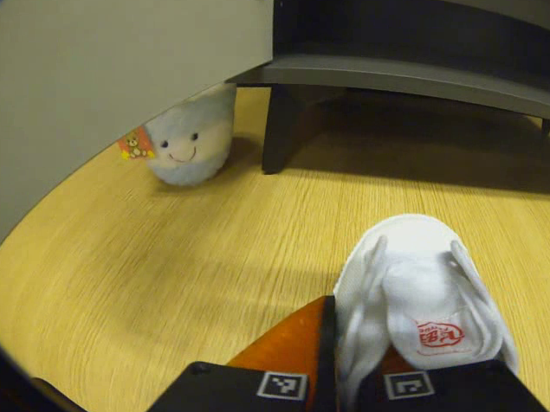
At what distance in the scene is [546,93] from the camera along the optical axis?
14.8 cm

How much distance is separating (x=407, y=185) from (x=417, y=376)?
235mm

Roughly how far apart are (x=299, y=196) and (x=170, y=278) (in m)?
0.145

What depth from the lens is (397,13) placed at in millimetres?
305

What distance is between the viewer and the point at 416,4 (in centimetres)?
27.9

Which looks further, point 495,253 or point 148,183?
point 148,183

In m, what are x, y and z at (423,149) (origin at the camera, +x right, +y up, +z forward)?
(0.183, 0.079, 0.302)

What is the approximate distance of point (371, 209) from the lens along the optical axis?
23.9 centimetres

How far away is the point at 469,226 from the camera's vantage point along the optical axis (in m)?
0.204

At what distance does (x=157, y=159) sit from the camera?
0.260 m

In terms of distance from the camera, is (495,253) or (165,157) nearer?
(495,253)

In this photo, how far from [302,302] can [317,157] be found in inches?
7.59

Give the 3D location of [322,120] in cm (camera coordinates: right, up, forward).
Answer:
(6.6, 14.0, 37.9)

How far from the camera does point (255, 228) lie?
0.241 m

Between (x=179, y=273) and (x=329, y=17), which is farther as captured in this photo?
(x=329, y=17)

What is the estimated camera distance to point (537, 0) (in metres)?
0.156

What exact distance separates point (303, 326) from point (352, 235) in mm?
128

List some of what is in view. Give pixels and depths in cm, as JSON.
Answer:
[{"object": "light wooden floor", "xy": [157, 269], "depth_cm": 21.7}]
